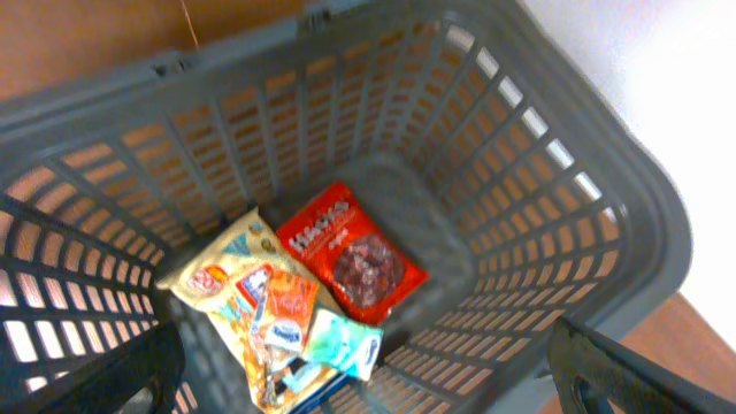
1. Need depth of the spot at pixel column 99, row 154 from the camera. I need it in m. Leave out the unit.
0.251
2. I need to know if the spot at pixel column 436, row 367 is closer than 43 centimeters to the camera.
yes
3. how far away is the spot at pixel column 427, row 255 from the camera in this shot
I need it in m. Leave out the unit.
0.484
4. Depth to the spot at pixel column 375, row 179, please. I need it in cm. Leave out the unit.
50.7
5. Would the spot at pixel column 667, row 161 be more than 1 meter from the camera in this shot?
no
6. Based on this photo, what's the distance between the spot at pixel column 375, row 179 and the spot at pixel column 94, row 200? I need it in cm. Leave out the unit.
31.6
